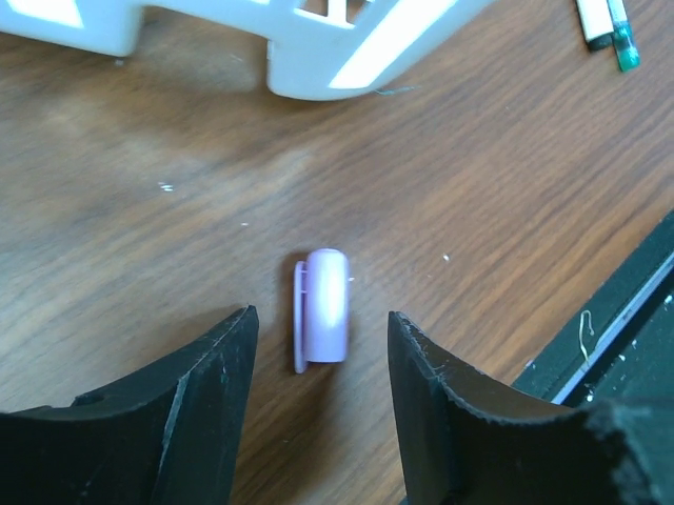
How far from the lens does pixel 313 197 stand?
0.17 m

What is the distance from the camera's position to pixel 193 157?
0.497ft

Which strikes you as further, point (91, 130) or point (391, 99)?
point (391, 99)

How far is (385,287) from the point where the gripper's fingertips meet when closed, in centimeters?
4.0

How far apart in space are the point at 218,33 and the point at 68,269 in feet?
0.34

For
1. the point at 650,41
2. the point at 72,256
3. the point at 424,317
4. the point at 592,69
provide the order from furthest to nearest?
1. the point at 650,41
2. the point at 592,69
3. the point at 424,317
4. the point at 72,256

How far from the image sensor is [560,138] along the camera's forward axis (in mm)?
229

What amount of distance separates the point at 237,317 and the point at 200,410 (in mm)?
49

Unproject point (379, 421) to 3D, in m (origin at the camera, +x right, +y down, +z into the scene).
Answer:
(0.015, 0.068, 0.169)

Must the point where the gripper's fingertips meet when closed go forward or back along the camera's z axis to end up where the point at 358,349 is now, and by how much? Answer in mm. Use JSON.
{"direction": "forward", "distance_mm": 20}

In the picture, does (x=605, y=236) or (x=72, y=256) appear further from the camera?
(x=605, y=236)

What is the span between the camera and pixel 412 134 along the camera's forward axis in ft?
0.62

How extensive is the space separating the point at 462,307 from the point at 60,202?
0.17 meters

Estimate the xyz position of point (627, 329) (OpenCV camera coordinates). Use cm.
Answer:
(16.5, 4.3, 23.7)

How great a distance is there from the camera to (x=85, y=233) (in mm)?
136

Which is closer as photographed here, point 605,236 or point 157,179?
point 157,179

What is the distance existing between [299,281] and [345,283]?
0.02 metres

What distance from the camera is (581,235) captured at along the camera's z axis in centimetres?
22.8

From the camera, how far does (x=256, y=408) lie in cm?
15.1

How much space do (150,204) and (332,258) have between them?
67 mm

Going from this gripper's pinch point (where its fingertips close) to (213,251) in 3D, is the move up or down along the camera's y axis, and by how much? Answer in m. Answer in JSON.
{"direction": "up", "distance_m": 0.026}

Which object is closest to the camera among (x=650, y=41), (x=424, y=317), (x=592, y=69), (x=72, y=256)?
(x=72, y=256)

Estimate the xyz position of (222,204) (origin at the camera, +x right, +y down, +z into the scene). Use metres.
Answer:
(-0.045, -0.019, 0.154)

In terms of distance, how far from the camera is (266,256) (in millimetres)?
158

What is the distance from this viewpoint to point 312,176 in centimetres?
16.9

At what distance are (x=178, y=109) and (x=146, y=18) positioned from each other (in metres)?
0.04

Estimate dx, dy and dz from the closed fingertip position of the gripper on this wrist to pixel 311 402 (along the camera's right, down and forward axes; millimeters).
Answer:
(-4, 32, 11)
